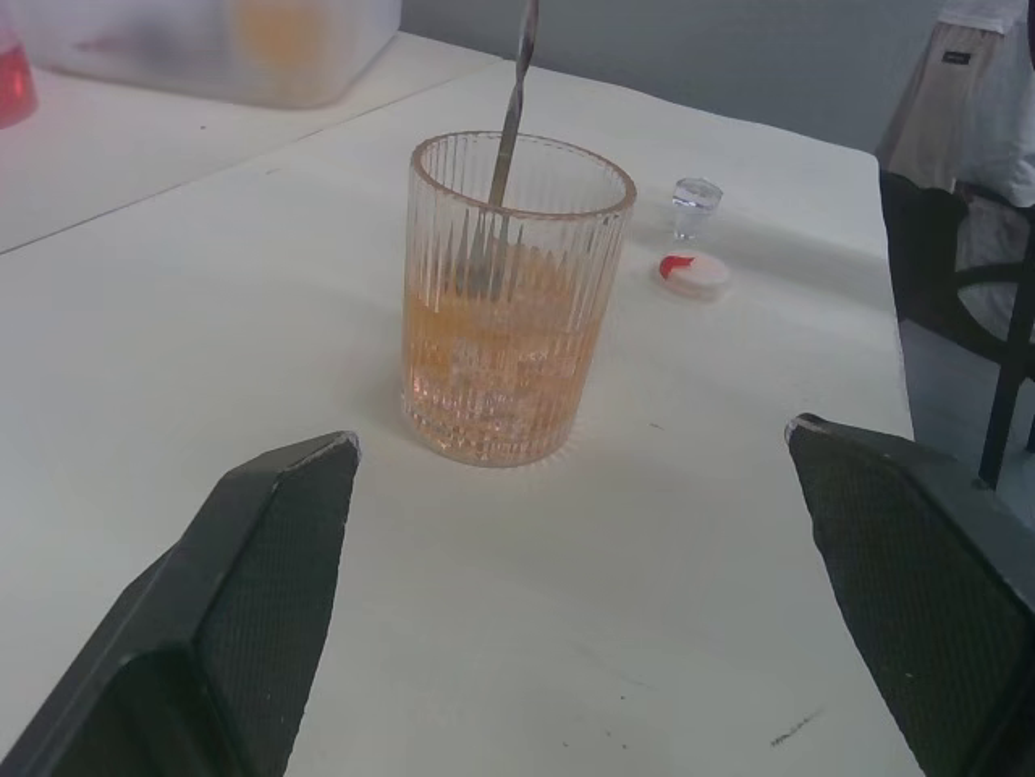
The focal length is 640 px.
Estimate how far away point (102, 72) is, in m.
0.448
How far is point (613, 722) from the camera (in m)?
0.156
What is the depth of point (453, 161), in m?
0.210
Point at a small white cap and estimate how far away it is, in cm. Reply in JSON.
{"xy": [699, 275], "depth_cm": 35.2}
